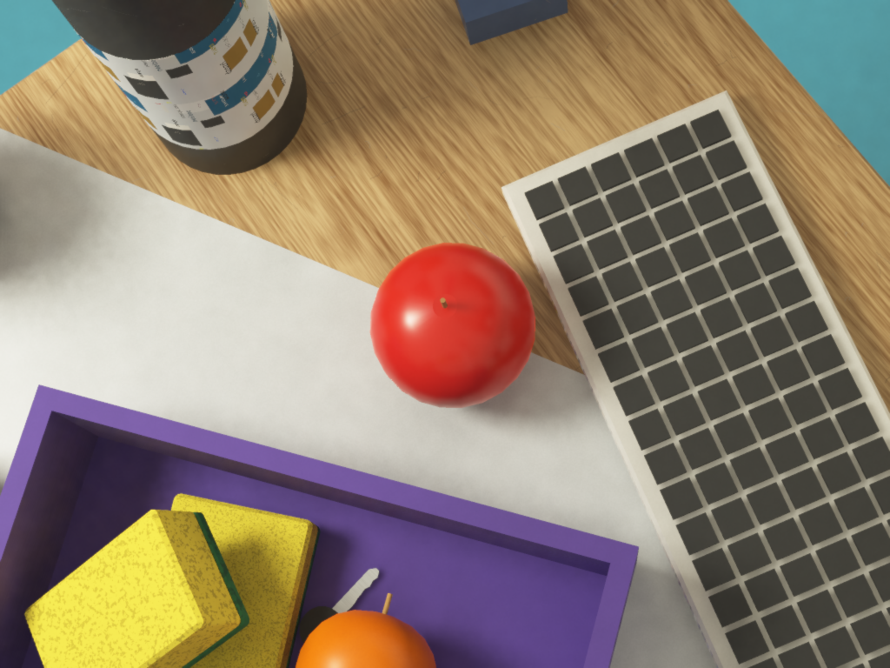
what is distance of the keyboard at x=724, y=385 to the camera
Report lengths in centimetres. 78.7
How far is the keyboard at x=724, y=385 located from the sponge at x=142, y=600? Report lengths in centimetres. 30.4
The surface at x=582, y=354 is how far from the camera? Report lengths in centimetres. 80.2
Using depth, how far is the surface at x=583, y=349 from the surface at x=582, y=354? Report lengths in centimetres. 0.3
